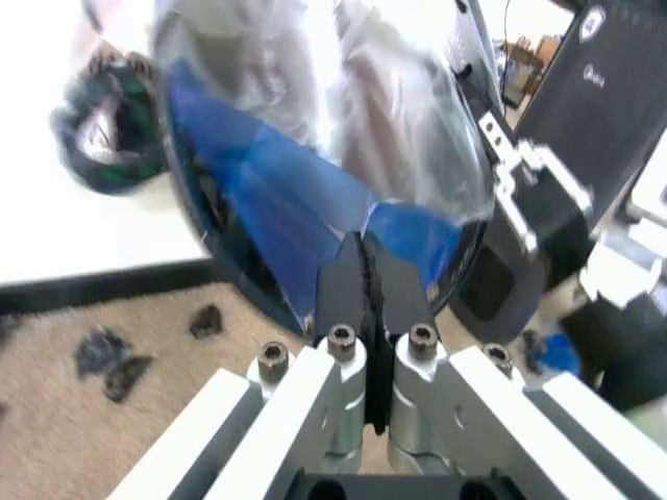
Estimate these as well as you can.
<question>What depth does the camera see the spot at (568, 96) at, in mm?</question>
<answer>The depth is 635 millimeters.</answer>
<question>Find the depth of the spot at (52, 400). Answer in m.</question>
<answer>Somewhere near 0.446 meters.</answer>
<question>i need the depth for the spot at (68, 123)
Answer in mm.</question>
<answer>It's roughly 360 millimeters from the lens.</answer>
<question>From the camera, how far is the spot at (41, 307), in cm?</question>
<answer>49.6 centimeters from the camera.</answer>
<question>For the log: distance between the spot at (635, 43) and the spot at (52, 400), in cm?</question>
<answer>It's about 97.3 centimeters.</answer>
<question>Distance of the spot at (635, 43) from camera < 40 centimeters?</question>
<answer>No.</answer>
